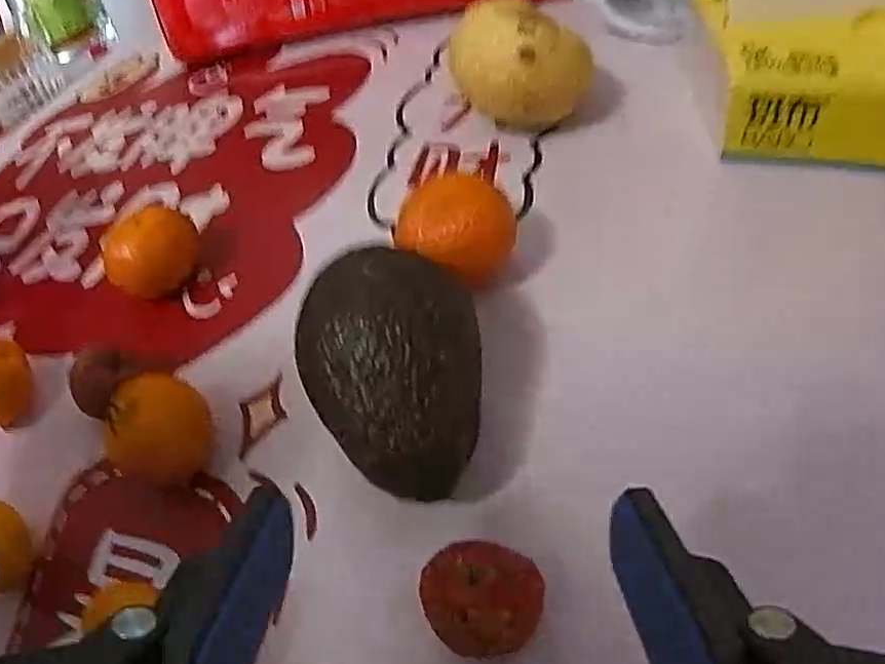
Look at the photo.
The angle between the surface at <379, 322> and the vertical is 75 degrees.
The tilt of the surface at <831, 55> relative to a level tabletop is 20 degrees.
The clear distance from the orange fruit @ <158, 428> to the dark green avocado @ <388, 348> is 39 mm.
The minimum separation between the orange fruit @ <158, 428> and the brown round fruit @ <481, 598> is 86 mm.
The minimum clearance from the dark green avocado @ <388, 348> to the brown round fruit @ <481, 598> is 18 mm.
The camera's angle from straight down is 39 degrees.
